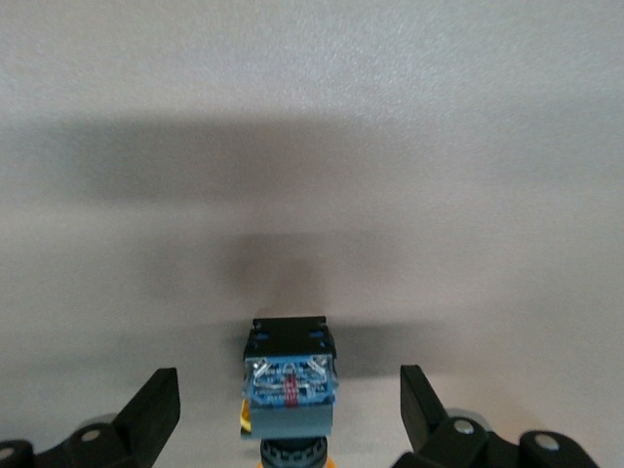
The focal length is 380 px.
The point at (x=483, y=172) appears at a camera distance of 0.144 m.
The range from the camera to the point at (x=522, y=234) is 0.153 m.
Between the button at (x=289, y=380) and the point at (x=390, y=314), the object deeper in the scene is the point at (x=390, y=314).
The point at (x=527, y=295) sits 0.162 m from the camera.
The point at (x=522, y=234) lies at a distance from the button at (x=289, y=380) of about 0.109 m.
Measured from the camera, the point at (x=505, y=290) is 0.161 m away.
